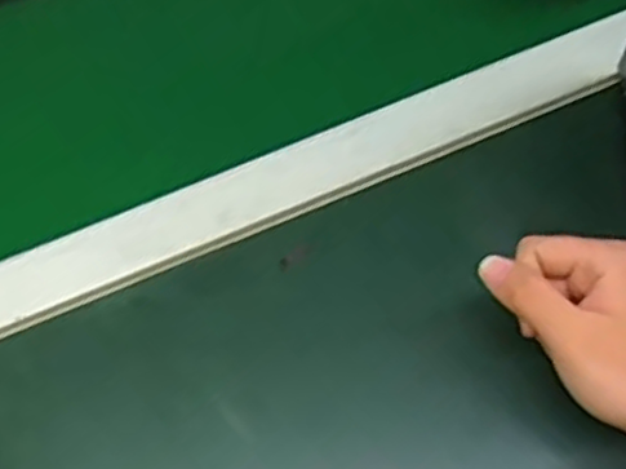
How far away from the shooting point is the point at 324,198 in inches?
20.78

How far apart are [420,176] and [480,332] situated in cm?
10.5

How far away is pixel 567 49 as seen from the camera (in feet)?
1.829

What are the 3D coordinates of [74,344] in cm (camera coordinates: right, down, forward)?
(-13.0, 6.1, 50.0)

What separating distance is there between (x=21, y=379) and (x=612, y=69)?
391 mm

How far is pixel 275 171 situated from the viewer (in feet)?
1.788

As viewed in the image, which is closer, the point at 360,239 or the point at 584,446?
the point at 584,446

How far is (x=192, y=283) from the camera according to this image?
1.689 feet

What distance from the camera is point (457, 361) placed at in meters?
0.487

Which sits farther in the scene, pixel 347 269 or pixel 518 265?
pixel 347 269

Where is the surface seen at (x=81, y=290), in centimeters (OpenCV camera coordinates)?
(-12.9, 3.2, 51.6)

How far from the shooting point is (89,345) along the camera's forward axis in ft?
1.638

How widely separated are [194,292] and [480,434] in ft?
0.585

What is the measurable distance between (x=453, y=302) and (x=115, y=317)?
18.8cm

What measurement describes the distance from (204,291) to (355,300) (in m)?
0.085

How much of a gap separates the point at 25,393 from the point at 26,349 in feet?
0.084

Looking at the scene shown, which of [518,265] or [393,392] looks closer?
[518,265]

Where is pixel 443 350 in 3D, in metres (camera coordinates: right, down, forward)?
(0.072, 0.064, 0.489)

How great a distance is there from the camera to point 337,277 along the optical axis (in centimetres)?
50.8

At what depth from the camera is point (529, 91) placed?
566 mm

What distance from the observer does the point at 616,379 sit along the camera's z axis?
41.0cm
